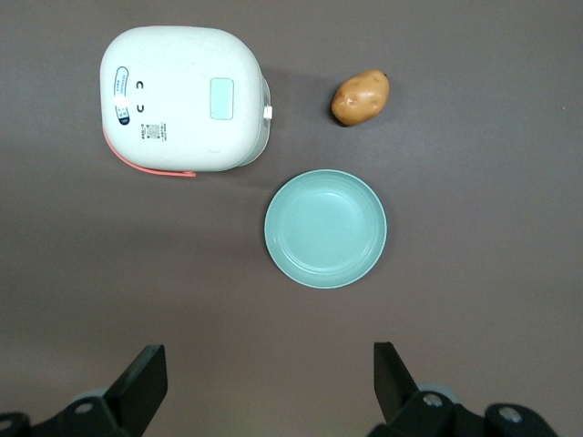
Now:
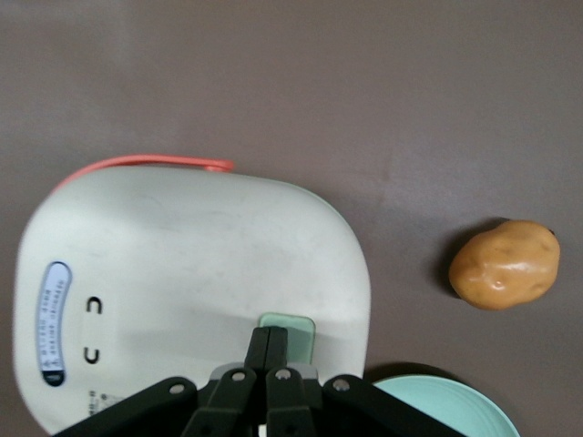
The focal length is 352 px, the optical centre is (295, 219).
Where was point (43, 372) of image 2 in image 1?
[119, 119]
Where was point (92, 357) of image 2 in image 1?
[140, 109]
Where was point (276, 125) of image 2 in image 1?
[225, 28]
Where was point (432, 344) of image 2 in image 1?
[330, 156]
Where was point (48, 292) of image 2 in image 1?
[118, 81]
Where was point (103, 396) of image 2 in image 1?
[147, 125]
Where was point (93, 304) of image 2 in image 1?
[139, 84]
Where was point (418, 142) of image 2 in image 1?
[311, 32]
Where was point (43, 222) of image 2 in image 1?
[112, 51]
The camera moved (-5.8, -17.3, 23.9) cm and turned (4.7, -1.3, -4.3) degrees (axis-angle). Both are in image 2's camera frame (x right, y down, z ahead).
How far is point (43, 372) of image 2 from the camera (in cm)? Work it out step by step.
In image 1: (119, 119)
Lens distortion: small
Corrected for the turn = (119, 119) rotated by (-4.7, 1.3, 4.3) degrees = (139, 138)
Parallax in y = 138 - 372 = -234 px
Pixels from centre = 138 - 219 = -81 px
Depth = (focal length * move down - pixels from centre * move ahead) / parallax = (352 * (-17.3) - (-81) * 23.9) / (-234) = (-6089.6 - (-1935.9)) / (-234) = -4153.7 / (-234) = 17.8 cm
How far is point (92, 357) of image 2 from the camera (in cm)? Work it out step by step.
In image 1: (140, 109)
Lens distortion: small
Corrected for the turn = (140, 109) rotated by (-4.7, 1.3, 4.3) degrees = (160, 130)
Parallax in y = 130 - 357 = -227 px
Pixels from centre = 130 - 219 = -89 px
Depth = (focal length * move down - pixels from centre * move ahead) / parallax = (352 * (-17.3) - (-89) * 23.9) / (-227) = (-6089.6 - (-2127.1)) / (-227) = -3962.5 / (-227) = 17.5 cm
